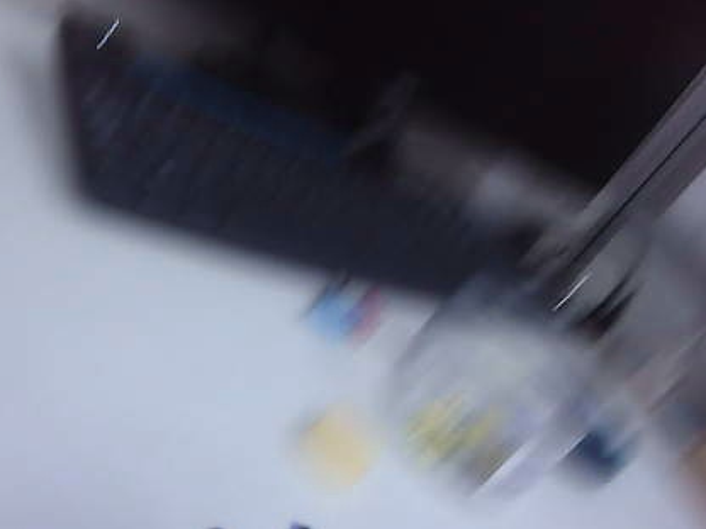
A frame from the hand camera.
Let me know the depth of the spot at pixel 369,292. -> About 50.6 cm
I'm trying to figure out how much farther back the spot at pixel 223,139 is than the spot at pixel 119,477. Any idea? -> About 20.3 cm
Is the spot at pixel 140,370 nearer to the camera than the spot at pixel 503,41, or the other way round? -> The spot at pixel 140,370
Based on this photo, what's the distance between the spot at pixel 470,55 and the spot at pixel 119,477? -> About 44.4 cm
Estimate depth: the spot at pixel 187,207. -> About 40.0 cm
How far is the spot at pixel 503,41 from the spot at pixel 369,292? -> About 24.2 cm
